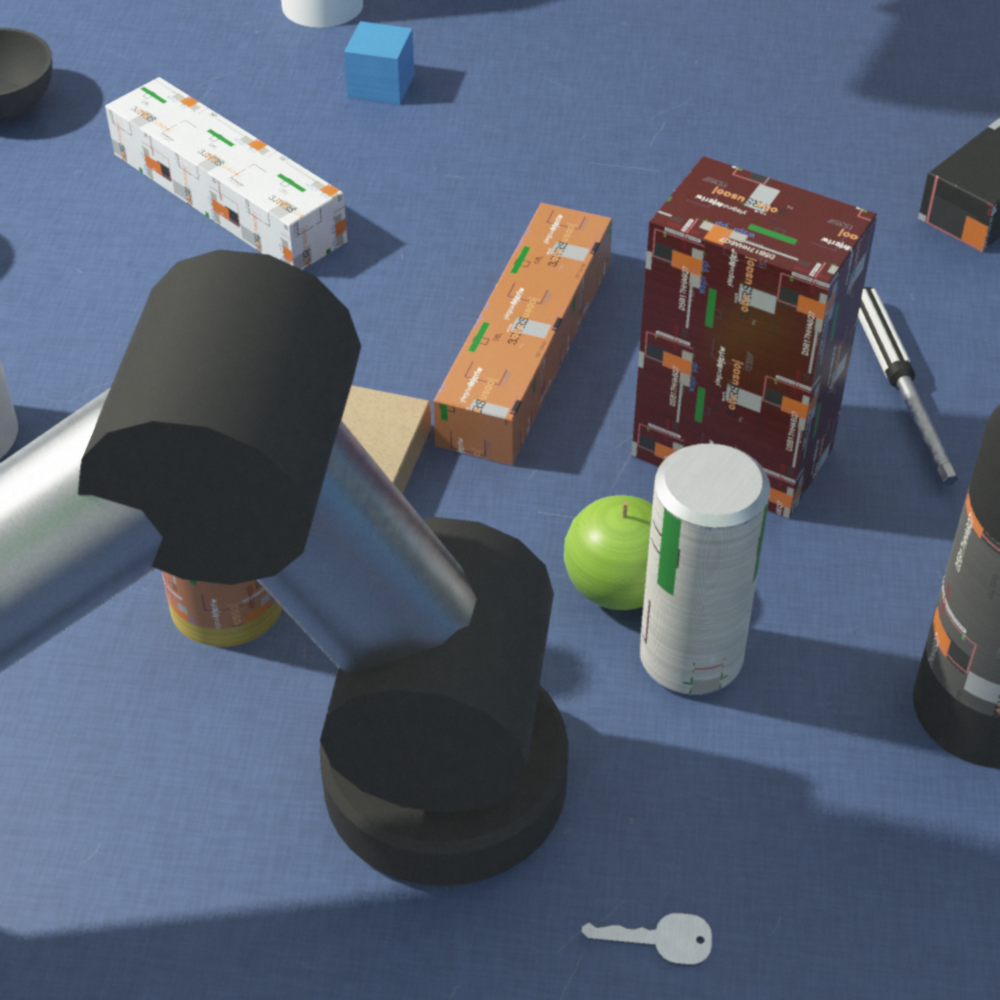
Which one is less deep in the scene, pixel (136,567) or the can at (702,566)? pixel (136,567)
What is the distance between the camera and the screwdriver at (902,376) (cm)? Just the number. 106.0
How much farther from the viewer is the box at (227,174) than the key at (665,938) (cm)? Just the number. 32.3
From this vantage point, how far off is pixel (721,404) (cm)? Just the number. 96.8
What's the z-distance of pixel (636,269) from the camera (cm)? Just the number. 114.5
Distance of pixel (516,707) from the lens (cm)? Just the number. 77.1
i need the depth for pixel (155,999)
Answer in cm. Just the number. 80.6
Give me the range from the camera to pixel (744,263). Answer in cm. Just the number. 89.5
